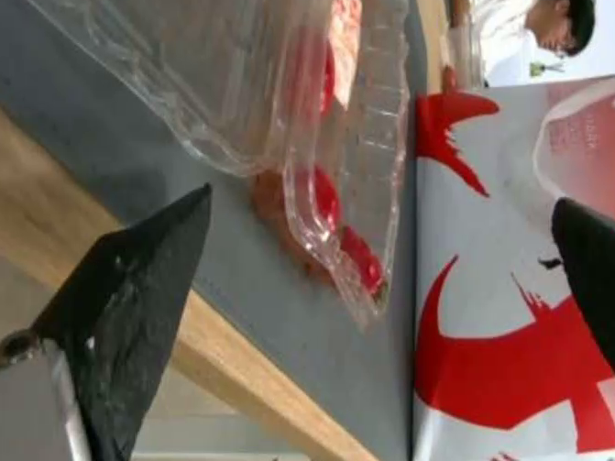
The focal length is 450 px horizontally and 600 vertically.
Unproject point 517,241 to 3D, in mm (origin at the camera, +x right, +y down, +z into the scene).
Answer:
(168, 7, 340)

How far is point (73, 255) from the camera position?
0.357 ft

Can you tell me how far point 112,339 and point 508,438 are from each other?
1.073 ft

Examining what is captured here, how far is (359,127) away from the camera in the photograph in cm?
22.9

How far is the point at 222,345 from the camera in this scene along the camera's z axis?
0.152m

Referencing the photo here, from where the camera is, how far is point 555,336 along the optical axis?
31.0 centimetres

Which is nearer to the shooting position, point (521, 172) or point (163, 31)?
point (163, 31)

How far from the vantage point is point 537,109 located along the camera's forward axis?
0.381 meters

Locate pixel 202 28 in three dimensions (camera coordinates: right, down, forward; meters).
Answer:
(-0.033, -0.049, 0.144)

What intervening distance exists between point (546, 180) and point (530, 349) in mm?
95

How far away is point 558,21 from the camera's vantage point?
2.181 m

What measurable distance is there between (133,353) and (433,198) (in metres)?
0.361

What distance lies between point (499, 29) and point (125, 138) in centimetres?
246.6

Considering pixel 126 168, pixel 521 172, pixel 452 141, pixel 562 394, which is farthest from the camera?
pixel 452 141

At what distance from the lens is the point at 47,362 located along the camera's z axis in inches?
2.92

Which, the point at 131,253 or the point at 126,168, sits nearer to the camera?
the point at 131,253

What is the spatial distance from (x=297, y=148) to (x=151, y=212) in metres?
0.050

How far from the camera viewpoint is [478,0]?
2090mm

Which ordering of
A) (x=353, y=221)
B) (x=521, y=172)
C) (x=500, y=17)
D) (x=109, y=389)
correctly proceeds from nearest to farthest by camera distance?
(x=109, y=389), (x=353, y=221), (x=521, y=172), (x=500, y=17)

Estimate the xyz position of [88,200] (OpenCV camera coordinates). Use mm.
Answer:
(-51, -5, 108)

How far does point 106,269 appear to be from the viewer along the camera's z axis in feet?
0.296

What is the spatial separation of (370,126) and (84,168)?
0.154 m

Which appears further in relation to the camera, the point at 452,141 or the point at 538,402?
the point at 452,141
